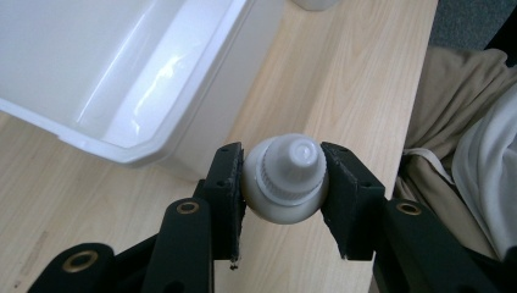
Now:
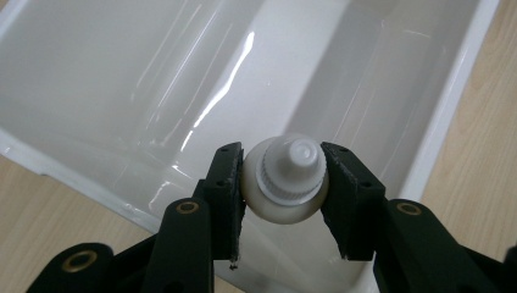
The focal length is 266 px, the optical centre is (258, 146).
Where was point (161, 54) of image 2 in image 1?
[95, 51]
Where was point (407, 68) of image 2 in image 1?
[298, 45]
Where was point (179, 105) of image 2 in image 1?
[111, 90]
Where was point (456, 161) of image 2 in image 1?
[342, 113]
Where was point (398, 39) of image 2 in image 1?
[290, 24]
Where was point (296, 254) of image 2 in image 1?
hidden
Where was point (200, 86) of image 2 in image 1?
[128, 74]
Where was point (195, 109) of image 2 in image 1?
[124, 92]
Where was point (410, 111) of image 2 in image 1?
[301, 77]
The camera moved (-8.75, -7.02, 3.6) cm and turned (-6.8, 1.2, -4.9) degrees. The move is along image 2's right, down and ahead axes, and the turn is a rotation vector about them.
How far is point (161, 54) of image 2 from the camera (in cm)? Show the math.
In image 1: (95, 51)
Lens distortion: small
Corrected for the turn = (95, 51) rotated by (6.8, -1.2, 4.9) degrees = (89, -3)
Parallax in x = 89 − 161 = -72 px
Pixels from centre = 89 − 258 = -169 px
Depth = (focal length × move right − pixels from centre × move ahead) ÷ parallax = (266 × (-8.75) − (-169) × 3.6) ÷ (-72) = (-2327.5 − (-608.4)) ÷ (-72) = -1719.1 ÷ (-72) = 23.9 cm
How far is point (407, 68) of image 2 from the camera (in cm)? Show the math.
In image 1: (298, 45)
Lens distortion: small
Corrected for the turn = (298, 45) rotated by (6.8, -1.2, 4.9) degrees = (305, 11)
Parallax in x = 305 − 407 = -102 px
Pixels from centre = 305 − 258 = 47 px
Depth = (focal length × move right − pixels from centre × move ahead) ÷ parallax = (266 × (-8.75) − 47 × 3.6) ÷ (-102) = (-2327.5 − 169.2) ÷ (-102) = -2496.7 ÷ (-102) = 24.5 cm
